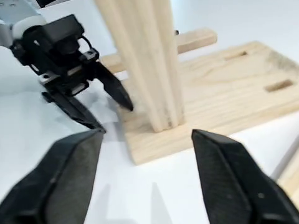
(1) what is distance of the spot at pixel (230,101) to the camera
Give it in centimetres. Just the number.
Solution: 22.2
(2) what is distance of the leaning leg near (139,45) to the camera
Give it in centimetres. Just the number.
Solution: 14.2
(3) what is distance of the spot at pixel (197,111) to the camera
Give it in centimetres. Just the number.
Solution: 22.1
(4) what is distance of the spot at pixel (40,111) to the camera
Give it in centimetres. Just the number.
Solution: 28.7
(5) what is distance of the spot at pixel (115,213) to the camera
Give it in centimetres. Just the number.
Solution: 16.3
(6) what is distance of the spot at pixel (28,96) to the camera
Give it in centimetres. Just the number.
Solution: 32.2
